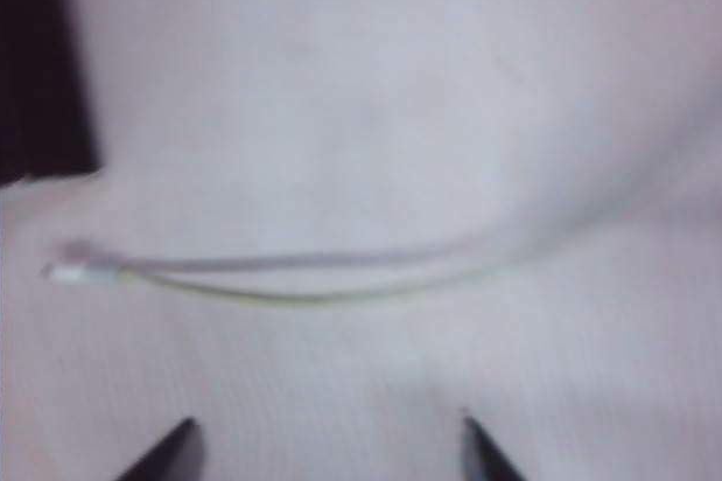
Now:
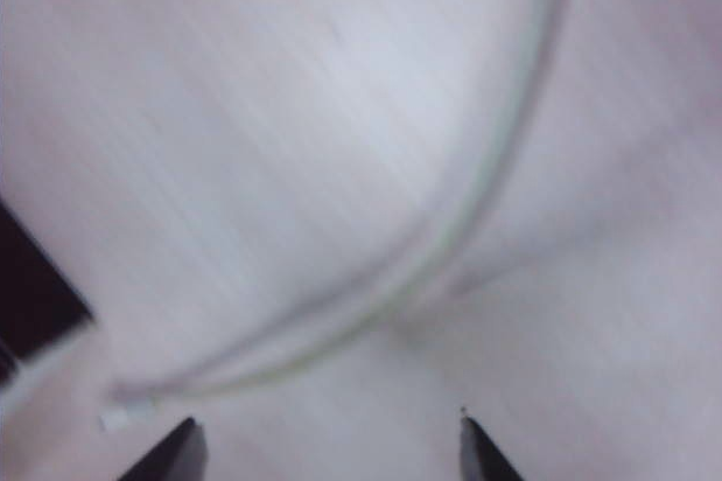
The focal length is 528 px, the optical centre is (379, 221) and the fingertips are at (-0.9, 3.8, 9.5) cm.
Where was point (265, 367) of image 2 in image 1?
[258, 290]
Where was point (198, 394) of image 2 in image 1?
[169, 285]
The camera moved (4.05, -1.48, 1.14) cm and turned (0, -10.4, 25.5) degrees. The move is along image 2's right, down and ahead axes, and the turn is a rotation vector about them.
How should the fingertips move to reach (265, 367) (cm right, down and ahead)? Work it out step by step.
Match in image 1: (258, 290)
Lens distortion: small
Without the rotation = (258, 290) rotated by (0, 10.4, -25.5) degrees = (393, 312)
Disparity in x = 393 - 265 = 128 px
Pixels from centre = 393 - 379 = 14 px
Depth = (focal length × move right - pixels from centre × move ahead) / disparity = (528 × 4.05 - 14 × 1.14) / 128 = (2138.4 - 15.96) / 128 = 2122.44 / 128 = 16.6 cm
Right of the camera = (x - centre x) × depth / focal length = (265 - 379) × 16.6 / 528 = -3.6 cm
Down from the camera = (y - centre y) × depth / focal length = (367 - 221) × 16.6 / 528 = 4.6 cm
From the fingertips = (right, down, depth) - fingertips = (-3.6, 4.6, 16.6) - (-0.9, 3.8, 9.5) = (-2.7, 0.8, 7.1) cm
Is that point where the fingertips would close? no
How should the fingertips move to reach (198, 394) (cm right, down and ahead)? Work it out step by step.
Match in image 1: (169, 285)
Lens distortion: small
Without the rotation = (169, 285) rotated by (0, 10.4, -25.5) degrees = (315, 342)
Disparity in x = 315 - 198 = 117 px
Pixels from centre = 315 - 379 = -64 px
Depth = (focal length × move right - pixels from centre × move ahead) / disparity = (528 × 4.05 - (-64) × 1.14) / 117 = (2138.4 - (-72.96)) / 117 = 2211.36 / 117 = 18.9 cm
Right of the camera = (x - centre x) × depth / focal length = (198 - 379) × 18.9 / 528 = -6.5 cm
Down from the camera = (y - centre y) × depth / focal length = (394 - 221) × 18.9 / 528 = 6.2 cm
From the fingertips = (right, down, depth) - fingertips = (-6.5, 6.2, 18.9) - (-0.9, 3.8, 9.5) = (-5.6, 2.4, 9.4) cm
Is that point where the fingertips would close? no
